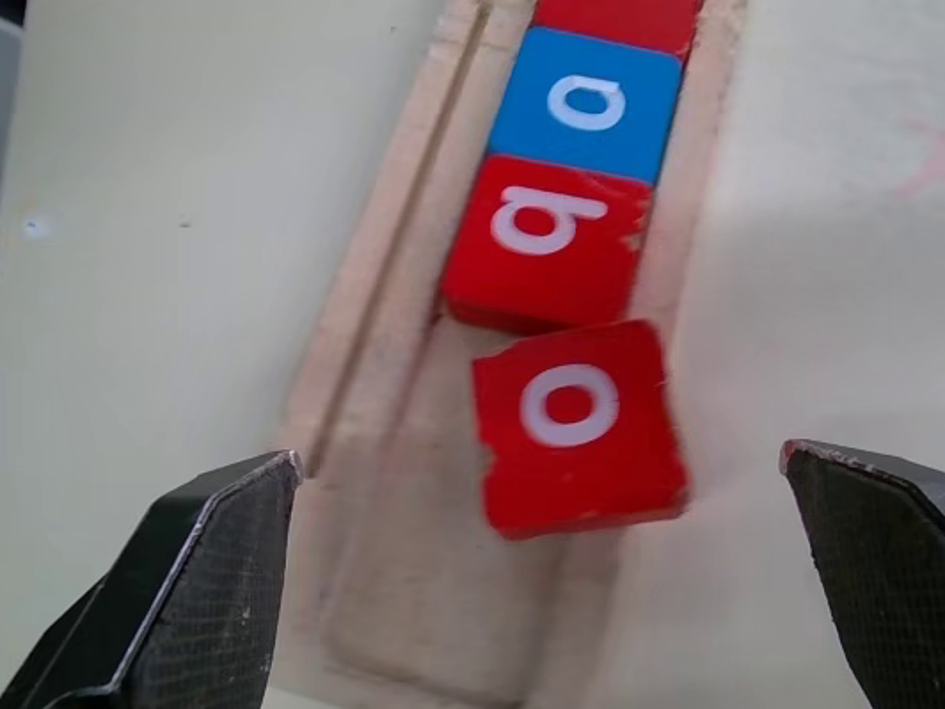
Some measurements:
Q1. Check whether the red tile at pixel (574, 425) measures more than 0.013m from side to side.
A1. Yes.

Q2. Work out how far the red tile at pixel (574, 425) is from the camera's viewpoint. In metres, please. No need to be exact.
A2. About 0.11m.

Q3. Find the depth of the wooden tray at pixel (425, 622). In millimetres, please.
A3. About 113mm.

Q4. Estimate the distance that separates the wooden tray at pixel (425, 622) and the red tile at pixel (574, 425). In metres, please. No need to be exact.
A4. About 0.04m.

